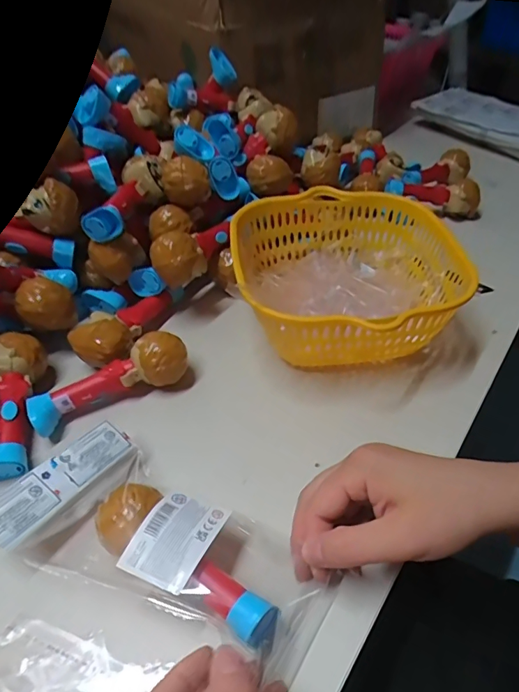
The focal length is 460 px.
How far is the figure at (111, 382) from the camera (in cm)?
36.1
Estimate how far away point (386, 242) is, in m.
0.38
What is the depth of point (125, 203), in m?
0.41
